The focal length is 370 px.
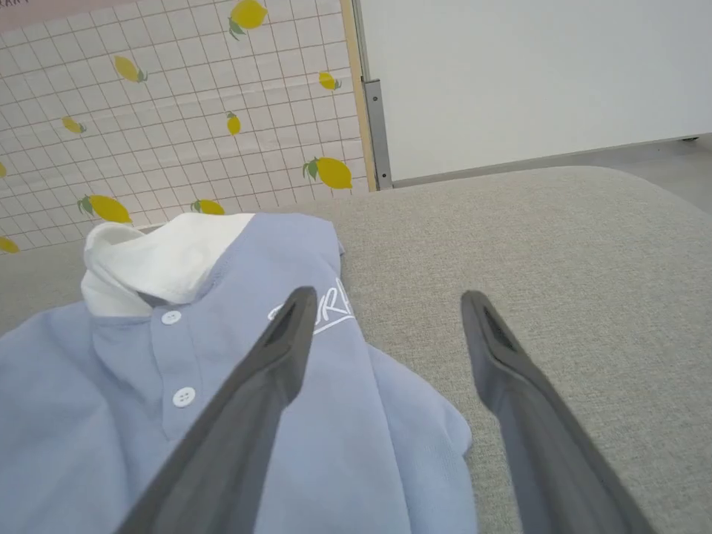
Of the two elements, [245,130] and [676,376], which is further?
[245,130]

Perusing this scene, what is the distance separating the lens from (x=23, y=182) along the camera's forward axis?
90.6cm

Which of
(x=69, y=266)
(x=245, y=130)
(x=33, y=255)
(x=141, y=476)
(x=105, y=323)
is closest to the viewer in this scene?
(x=141, y=476)

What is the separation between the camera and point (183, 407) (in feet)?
0.672

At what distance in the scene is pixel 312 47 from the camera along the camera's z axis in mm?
765

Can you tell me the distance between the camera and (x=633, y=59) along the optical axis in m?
0.961

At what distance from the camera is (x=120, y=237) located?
0.262 meters

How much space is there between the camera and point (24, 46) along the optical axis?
73.8 cm

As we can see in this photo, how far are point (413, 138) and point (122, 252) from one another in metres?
0.957

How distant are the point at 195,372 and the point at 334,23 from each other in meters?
0.768

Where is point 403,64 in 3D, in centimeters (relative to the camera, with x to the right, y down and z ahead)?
(12.6, -53.5, 95.4)

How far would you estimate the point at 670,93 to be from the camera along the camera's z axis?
39.90 inches

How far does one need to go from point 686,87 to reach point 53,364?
1529mm

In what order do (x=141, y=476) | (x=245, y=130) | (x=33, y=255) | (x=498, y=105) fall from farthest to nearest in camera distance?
1. (x=498, y=105)
2. (x=245, y=130)
3. (x=33, y=255)
4. (x=141, y=476)

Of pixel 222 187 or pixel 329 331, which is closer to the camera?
pixel 329 331

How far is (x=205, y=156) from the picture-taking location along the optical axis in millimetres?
890

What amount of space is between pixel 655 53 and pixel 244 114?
1.126 metres

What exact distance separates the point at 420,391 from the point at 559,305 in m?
0.133

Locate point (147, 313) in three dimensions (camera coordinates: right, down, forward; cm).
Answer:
(-13.9, 3.1, 25.0)

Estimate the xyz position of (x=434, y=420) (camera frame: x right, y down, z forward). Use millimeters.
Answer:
(36, 70, 165)

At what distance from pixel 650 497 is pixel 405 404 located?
4.66 inches

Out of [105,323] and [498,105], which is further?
[498,105]

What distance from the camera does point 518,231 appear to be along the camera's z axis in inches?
12.69
